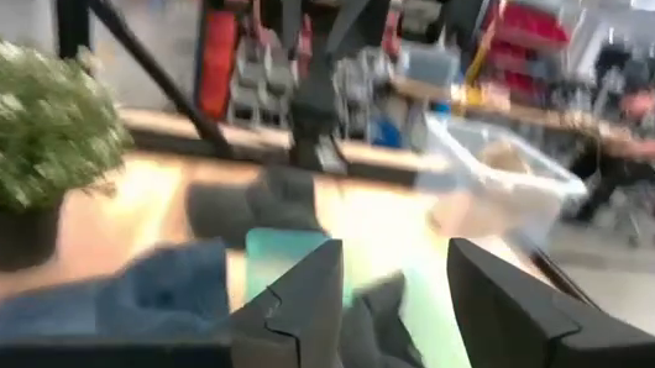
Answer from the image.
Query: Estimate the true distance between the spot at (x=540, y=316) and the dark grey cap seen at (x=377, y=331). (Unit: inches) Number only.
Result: 13.1
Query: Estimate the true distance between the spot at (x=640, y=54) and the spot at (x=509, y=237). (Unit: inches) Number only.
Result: 164.0
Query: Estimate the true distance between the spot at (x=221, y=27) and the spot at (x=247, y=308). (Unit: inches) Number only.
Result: 101.3
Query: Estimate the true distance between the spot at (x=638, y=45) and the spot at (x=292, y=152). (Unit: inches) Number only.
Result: 171.6
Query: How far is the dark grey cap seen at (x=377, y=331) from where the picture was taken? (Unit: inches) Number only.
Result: 14.7
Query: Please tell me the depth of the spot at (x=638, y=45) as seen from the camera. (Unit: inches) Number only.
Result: 141.6
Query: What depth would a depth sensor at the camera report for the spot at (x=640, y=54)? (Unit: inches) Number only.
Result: 139.6
